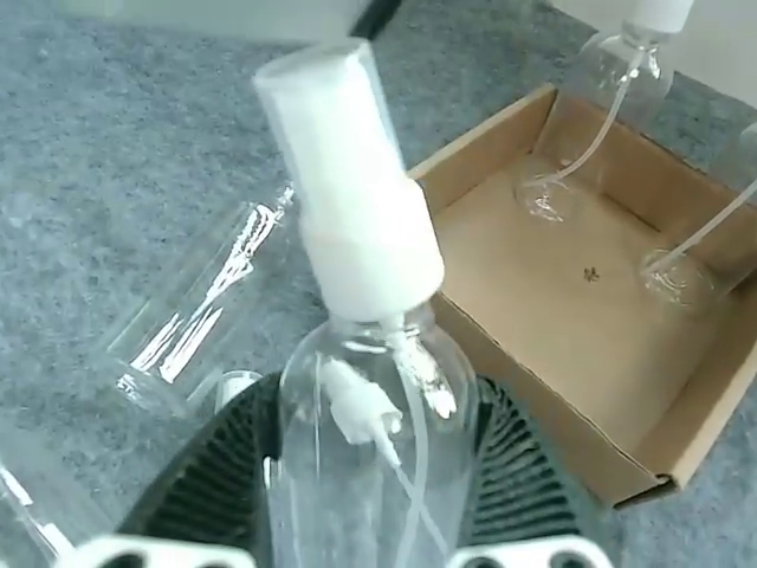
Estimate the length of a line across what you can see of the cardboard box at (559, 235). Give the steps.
True size ≈ 15.7 cm
Edges: (464, 135), (730, 415)
Apparent size = √((730 − 464)² + (415 − 135)²) = 386 px
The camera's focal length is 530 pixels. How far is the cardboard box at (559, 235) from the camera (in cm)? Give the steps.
Depth = focal length × true size ÷ apparent size = 530 × 15.7 ÷ 386 = 21.6 cm
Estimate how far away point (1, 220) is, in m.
0.24
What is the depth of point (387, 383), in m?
0.11
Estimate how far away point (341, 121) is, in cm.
8.1
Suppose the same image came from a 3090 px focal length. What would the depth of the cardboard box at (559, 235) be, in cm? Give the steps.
Depth = focal length × true size ÷ apparent size = 3090 × 15.7 ÷ 386 = 125.7 cm
